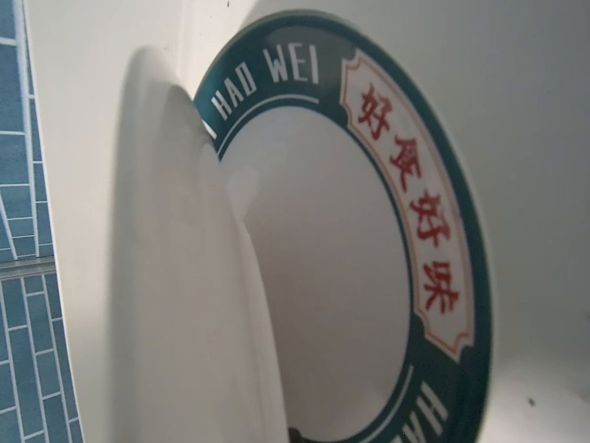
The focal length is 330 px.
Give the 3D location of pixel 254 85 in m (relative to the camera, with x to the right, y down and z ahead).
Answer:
(-0.017, -0.051, 0.136)

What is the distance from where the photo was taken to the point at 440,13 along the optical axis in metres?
0.098

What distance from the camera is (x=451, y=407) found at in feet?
0.293

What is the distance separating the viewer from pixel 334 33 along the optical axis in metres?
0.102

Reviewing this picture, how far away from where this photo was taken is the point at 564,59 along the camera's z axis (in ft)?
0.264

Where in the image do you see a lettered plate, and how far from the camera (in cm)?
(441, 205), 8.8 cm

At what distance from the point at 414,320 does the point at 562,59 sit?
65 millimetres

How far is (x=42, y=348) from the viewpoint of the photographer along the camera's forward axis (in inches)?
25.95

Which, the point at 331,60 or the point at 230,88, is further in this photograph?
the point at 230,88

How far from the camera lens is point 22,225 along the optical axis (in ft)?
1.725

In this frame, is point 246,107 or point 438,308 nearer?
point 438,308

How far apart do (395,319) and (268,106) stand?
3.49 inches

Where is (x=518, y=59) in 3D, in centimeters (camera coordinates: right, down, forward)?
(5.1, -3.4, 8.6)

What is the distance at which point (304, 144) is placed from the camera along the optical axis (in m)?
0.128

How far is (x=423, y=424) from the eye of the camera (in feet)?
0.313

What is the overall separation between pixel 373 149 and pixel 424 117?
19 millimetres

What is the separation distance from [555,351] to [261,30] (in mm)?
126

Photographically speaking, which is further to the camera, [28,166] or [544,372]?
[28,166]
